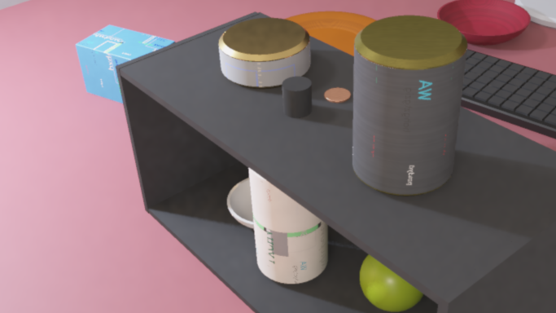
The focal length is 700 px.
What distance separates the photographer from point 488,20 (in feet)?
3.714

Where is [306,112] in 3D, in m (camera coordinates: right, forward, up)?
(0.024, 0.594, 0.038)

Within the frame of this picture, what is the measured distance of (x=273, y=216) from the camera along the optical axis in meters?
0.631

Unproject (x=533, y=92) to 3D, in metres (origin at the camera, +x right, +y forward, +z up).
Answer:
(0.339, 0.935, 0.085)

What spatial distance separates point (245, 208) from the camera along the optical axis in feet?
2.539

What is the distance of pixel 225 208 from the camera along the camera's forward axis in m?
0.783

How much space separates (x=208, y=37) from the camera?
0.731m

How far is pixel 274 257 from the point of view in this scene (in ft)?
2.174

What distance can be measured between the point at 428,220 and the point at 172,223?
1.179ft

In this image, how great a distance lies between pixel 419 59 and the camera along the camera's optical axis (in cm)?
44.0

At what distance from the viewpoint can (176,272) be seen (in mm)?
715

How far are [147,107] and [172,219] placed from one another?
13.1 centimetres

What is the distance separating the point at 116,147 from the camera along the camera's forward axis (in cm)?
90.4

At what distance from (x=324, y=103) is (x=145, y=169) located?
24.7cm

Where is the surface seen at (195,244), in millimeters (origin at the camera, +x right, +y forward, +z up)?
(-87, 737, -93)
